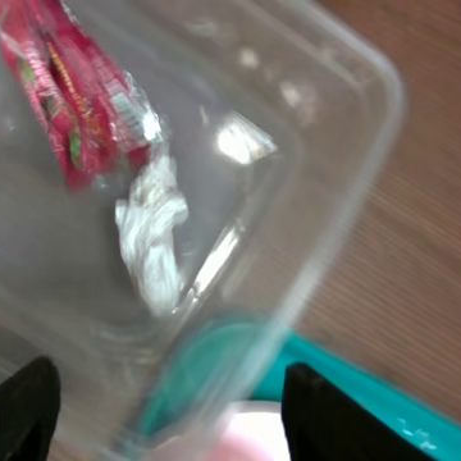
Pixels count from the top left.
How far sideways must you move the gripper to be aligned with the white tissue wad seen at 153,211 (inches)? left 0.4
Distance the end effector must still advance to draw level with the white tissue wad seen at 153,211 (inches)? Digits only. 5.9
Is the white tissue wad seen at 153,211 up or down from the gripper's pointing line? down
